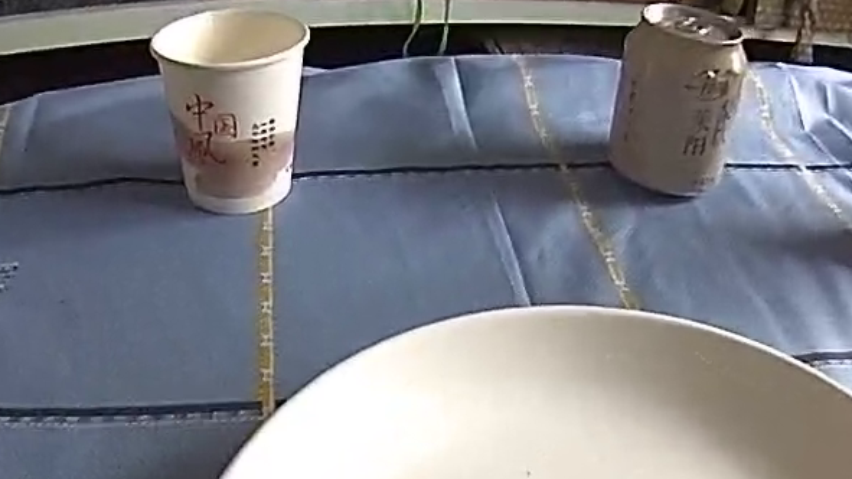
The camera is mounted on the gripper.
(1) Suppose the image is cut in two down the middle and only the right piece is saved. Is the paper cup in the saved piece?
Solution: No.
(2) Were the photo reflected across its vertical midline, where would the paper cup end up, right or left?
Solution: Right.
